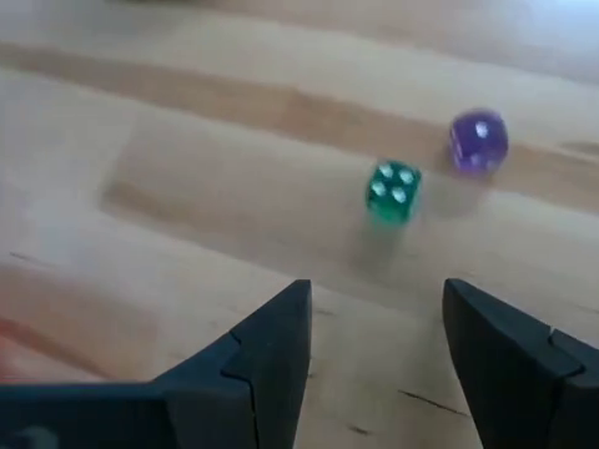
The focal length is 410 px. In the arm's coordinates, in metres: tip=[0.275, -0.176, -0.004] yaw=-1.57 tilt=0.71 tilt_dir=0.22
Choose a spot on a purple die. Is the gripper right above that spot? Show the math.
Purple die: pixel (478, 141)
Spot straight below the gripper: (386, 297)
Gap right in the image ≈ 0.029 m
Gap up in the image ≈ 0.045 m
Image right, in the arm's axes = (cos(yaw), sin(yaw)) = (cos(-1.57), sin(-1.57)) = (0.001, -1.000)
Image up, in the arm's axes = (-sin(yaw), cos(yaw)) = (1.000, 0.001)
Move = gap right * image right + gap up * image up = 0.029 * (0.001, -1.000) + 0.045 * (1.000, 0.001) = (0.045, -0.029) m
New position = tip + move = (0.275, -0.176) + (0.045, -0.029) = (0.320, -0.205) m
Distance to move = sqrt(0.045^2 + (-0.029)^2) = 0.054 m
Lined up (within 0.02 m)? 0.054 >= 0.02, so no
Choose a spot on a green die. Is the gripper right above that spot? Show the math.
Green die: pixel (393, 191)
Spot straight below the gripper: (386, 297)
Gap right in the image ≈ 0.004 m
Gap up in the image ≈ 0.029 m
Image right, in the arm's axes = (cos(yaw), sin(yaw)) = (cos(-1.57), sin(-1.57)) = (0.001, -1.000)
Image up, in the arm's axes = (-sin(yaw), cos(yaw)) = (1.000, 0.001)
Move = gap right * image right + gap up * image up = 0.004 * (0.001, -1.000) + 0.029 * (1.000, 0.001) = (0.029, -0.004) m
New position = tip + move = (0.275, -0.176) + (0.029, -0.004) = (0.304, -0.180) m
Distance to move = sqrt(0.029^2 + (-0.004)^2) = 0.029 m
Lined up (within 0.02 m)? 0.029 >= 0.02, so no
